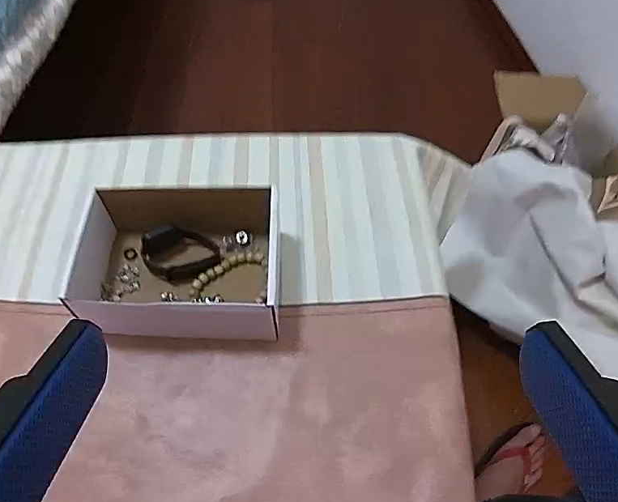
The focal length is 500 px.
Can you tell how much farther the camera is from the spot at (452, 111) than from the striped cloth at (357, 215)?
Approx. 74 centimetres.

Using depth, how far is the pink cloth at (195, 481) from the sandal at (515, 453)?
Approx. 58 centimetres.

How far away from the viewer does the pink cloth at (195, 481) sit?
Approx. 37 centimetres.

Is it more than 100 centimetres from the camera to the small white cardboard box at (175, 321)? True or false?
False.

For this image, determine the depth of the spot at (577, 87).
Approx. 96 centimetres.

